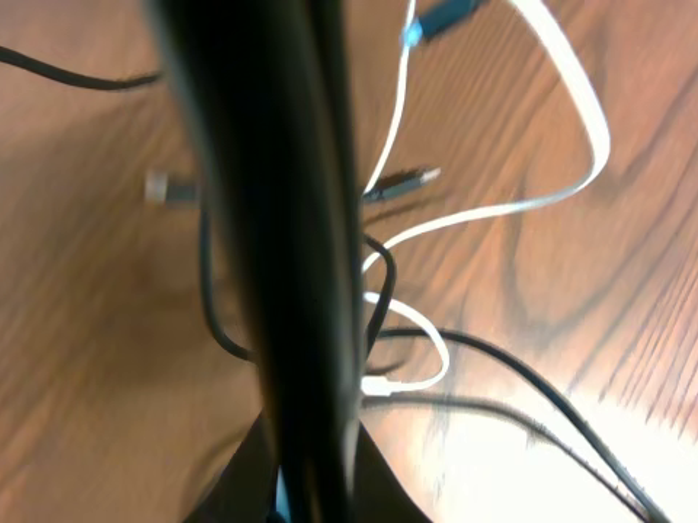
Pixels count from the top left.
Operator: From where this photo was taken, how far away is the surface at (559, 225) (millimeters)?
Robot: 281 millimeters
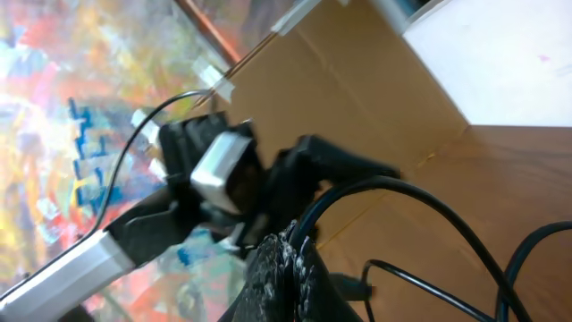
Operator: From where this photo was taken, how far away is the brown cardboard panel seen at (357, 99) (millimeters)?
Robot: 884 millimeters
